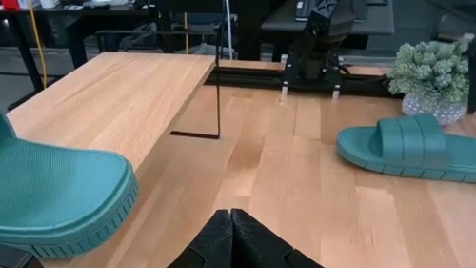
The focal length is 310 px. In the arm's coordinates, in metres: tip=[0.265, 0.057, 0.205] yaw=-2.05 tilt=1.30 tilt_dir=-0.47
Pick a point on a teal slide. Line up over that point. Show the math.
Teal slide: at (405, 148)
Going straight down, the gripper lands: below the picture
Gap right in the picture ≈ 0.276 m
Gap up in the picture ≈ 0.287 m
Picture right, in the arm's axes = (cos(yaw), sin(yaw)) = (cos(-2.05), sin(-2.05)) = (-0.461, -0.887)
Picture up, in the arm's axes = (-sin(yaw), cos(yaw)) = (0.887, -0.461)
Move = gap right * picture right + gap up * picture up = 0.276 * (-0.461, -0.887) + 0.287 * (0.887, -0.461) = (0.127, -0.377) m
New position = tip + move = (0.265, 0.057) + (0.127, -0.377) = (0.392, -0.320) m
Distance to move = sqrt(0.127^2 + (-0.377)^2) = 0.398 m
Already lined up (within 0.02 m)? 0.398 >= 0.02, so no
